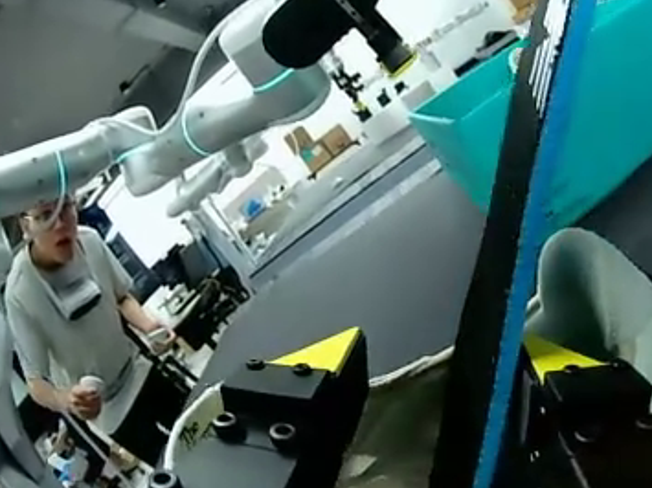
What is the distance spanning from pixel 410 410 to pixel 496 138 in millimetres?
222

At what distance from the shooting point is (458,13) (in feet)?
12.268

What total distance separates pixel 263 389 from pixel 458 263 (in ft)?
1.161

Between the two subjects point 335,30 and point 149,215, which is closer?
point 335,30

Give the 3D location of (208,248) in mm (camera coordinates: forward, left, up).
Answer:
(2344, 741, -44)

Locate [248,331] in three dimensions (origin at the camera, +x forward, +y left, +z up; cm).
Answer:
(79.8, 16.9, -18.4)

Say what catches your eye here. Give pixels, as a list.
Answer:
- shoe [614, 309]
- insole [531, 180]

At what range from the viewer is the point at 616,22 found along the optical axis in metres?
0.219

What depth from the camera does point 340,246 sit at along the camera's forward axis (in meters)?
0.818

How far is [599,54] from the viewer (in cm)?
23.2

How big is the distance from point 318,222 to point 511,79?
0.832 metres

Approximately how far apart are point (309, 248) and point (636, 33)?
1.138m

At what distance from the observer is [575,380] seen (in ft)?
0.226

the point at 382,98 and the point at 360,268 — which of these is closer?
the point at 360,268

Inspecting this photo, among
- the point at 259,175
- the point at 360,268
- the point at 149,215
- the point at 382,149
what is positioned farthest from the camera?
the point at 149,215

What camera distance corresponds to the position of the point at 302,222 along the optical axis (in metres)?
1.496

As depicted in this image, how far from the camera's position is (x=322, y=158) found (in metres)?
4.396

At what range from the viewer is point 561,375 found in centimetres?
7.3
